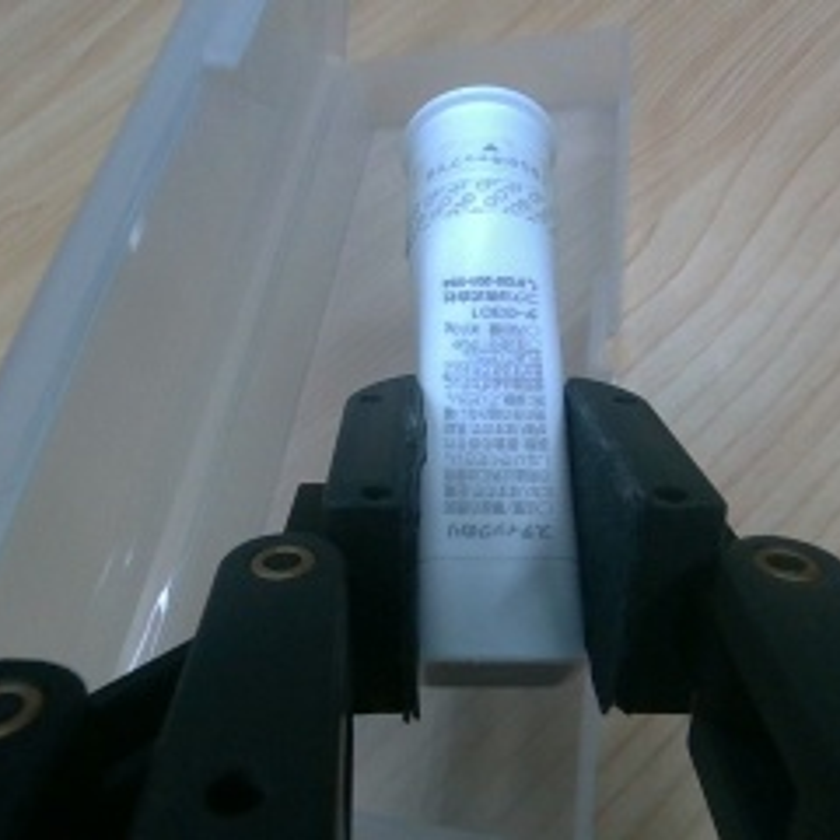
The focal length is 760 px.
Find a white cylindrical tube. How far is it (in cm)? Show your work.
Position in the image: (484, 330)
Opposite edges: (421, 387), (561, 383)
Apparent size = √((561 − 421)² + (387 − 383)²) = 140 px
Physical size ≈ 1.9 cm
Distance = focal length × physical size / apparent size = 760 × 1.9 / 140 = 10.3 cm
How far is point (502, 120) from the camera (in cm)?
12.3
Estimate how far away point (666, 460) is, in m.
0.082
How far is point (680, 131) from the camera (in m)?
0.180
